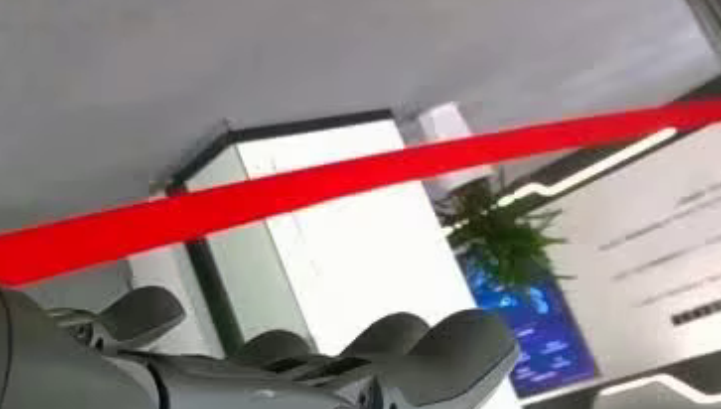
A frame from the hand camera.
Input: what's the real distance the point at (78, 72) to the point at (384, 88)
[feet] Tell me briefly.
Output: Roughly 4.5 feet in a straight line.
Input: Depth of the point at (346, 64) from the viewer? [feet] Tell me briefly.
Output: The depth is 9.4 feet.
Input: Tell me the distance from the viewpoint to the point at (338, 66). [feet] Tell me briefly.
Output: 9.4 feet, roughly.
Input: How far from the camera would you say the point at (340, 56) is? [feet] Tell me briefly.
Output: Roughly 9.2 feet.
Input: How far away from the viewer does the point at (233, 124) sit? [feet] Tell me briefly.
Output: Maybe 9.8 feet.
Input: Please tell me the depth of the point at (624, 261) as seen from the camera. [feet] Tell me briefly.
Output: It's about 20.2 feet away.
